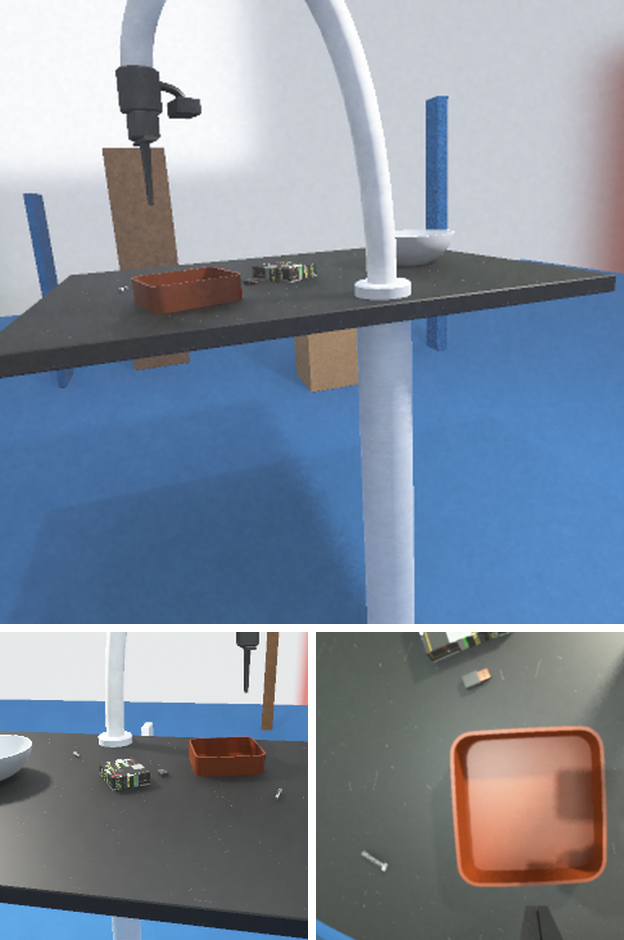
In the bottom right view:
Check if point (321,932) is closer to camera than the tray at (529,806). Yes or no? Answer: no
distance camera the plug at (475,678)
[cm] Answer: I'd say 28.7 cm.
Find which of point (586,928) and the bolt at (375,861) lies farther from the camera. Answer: The bolt at (375,861) is the more distant one.
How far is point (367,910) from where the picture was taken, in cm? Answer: The camera is 34.0 cm from point (367,910).
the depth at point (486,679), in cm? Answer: It's 28.8 cm away.
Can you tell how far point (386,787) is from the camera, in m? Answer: I'd estimate 0.324 m.
